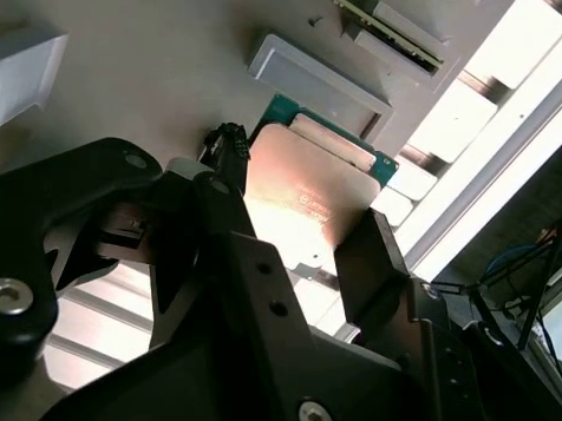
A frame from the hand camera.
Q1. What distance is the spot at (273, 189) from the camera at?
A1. 5.8 in

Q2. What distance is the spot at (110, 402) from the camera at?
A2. 2.4 in

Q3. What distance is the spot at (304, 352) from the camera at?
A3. 3.0 in

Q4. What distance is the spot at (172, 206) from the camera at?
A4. 4.3 in

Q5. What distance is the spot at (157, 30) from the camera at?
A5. 7.1 in

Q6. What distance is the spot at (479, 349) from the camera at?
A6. 4.3 in

